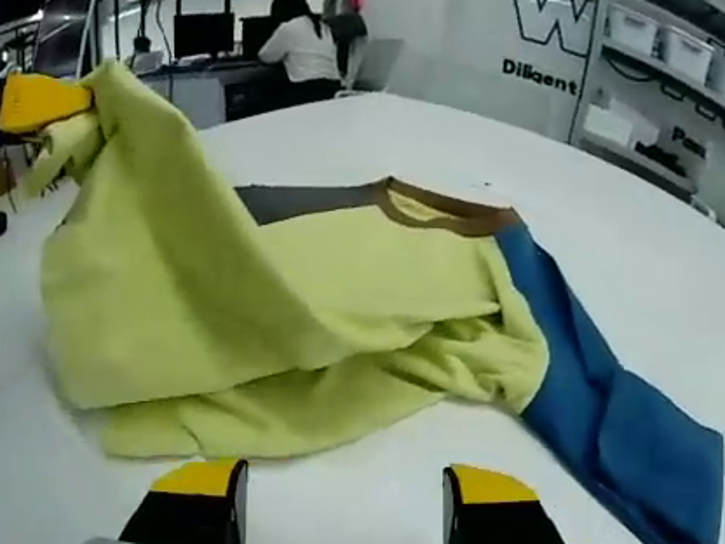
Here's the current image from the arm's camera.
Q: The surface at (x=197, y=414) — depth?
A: 0.157 m.
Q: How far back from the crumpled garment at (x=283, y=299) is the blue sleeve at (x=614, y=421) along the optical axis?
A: 0.023 m.
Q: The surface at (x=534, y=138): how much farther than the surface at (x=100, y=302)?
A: 0.684 m.
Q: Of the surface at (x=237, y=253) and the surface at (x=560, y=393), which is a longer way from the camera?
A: The surface at (x=560, y=393).
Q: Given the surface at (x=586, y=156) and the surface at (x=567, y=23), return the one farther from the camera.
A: The surface at (x=567, y=23).
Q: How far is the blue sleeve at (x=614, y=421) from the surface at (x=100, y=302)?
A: 0.281 m.
